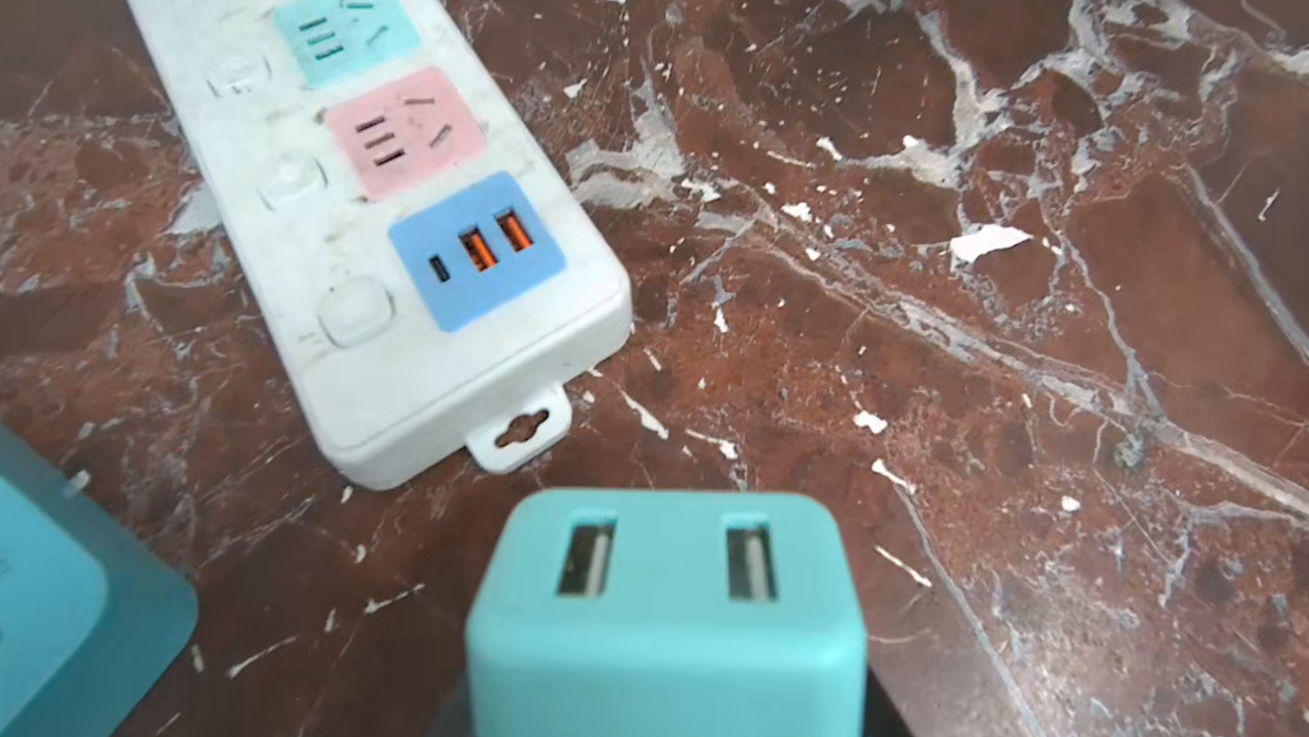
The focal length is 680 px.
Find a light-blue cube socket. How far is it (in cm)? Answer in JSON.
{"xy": [666, 623], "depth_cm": 6.7}
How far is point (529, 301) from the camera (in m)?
0.17
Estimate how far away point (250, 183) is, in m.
0.17
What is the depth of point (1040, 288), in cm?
21.3
